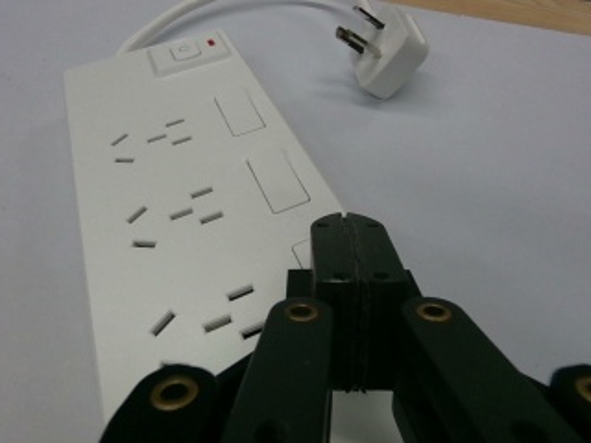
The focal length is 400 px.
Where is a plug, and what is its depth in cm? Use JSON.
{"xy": [390, 45], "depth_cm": 18.9}
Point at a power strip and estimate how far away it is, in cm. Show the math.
Location: (205, 194)
Edges: (81, 234), (336, 203)
Apparent size = sqrt((336 - 81)**2 + (234 - 203)**2) = 257 px
Real size ~ 8.7 cm
Distance from the camera = focal length * real size / apparent size = 400 * 8.7 / 257 = 13.5 cm
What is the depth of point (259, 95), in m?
0.175
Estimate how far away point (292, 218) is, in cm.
13.2
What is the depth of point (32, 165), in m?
0.193
